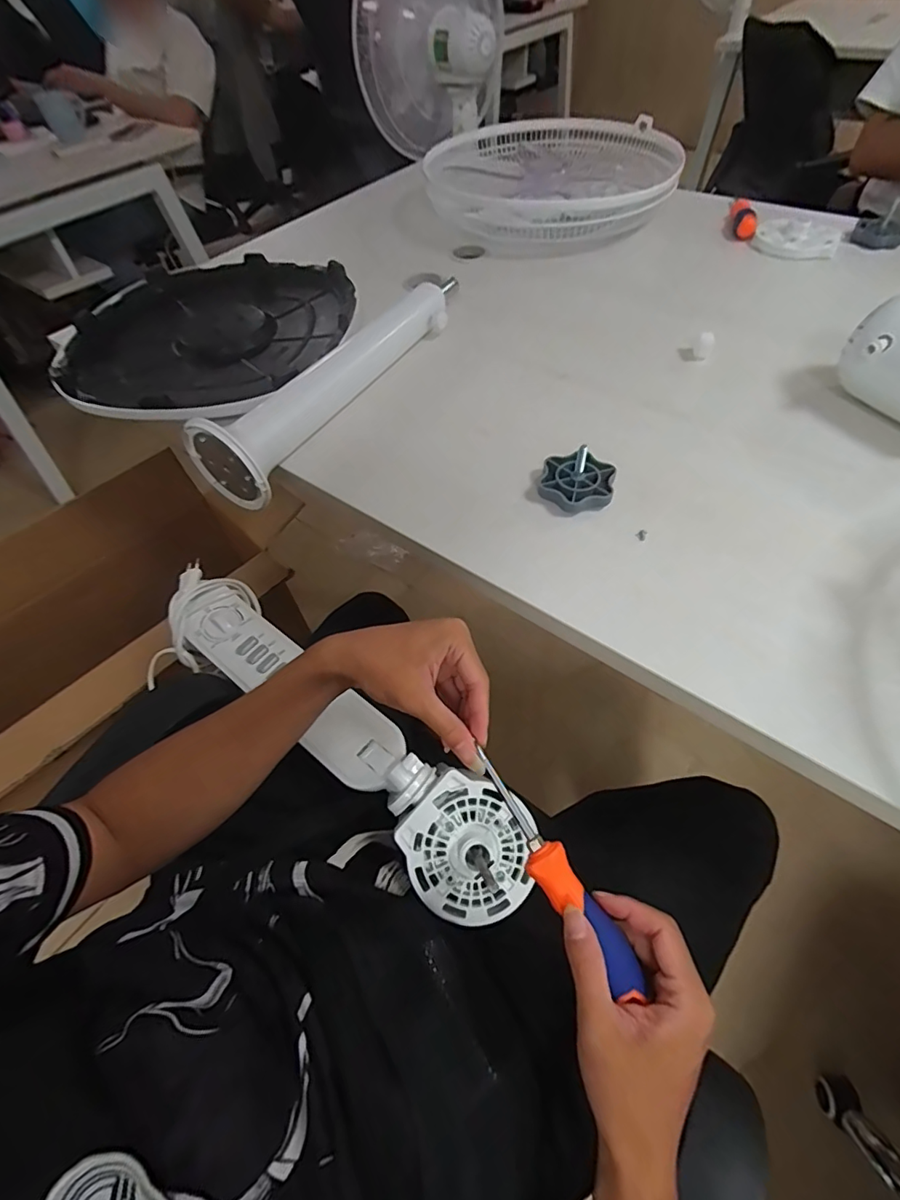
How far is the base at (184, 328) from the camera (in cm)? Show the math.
Edge pixels: (50, 378), (356, 308)
True span ≈ 43.6 cm
Apparent span = √((356 - 50)² + (378 - 308)²) = 314 px
Focal length ≈ 510 px
Distance from the camera = focal length × true span / apparent span = 510 × 43.6 / 314 = 70.8 cm
